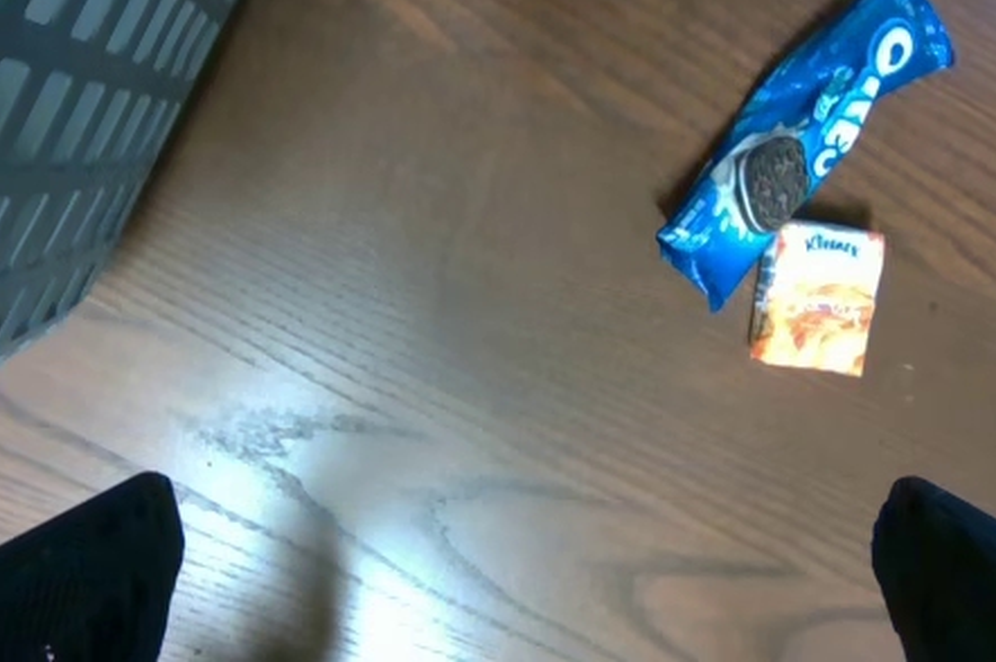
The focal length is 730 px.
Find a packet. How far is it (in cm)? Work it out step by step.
Position in the image: (882, 50)
Endpoints: (674, 266), (924, 1)
Apparent size = √((924 − 674)² + (266 − 1)²) = 364 px
True size ≈ 17.6 cm
Distance = focal length × true size ÷ apparent size = 730 × 17.6 ÷ 364 = 35.3 cm
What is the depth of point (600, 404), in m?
0.38
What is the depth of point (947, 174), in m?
0.39
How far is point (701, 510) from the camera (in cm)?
39.4
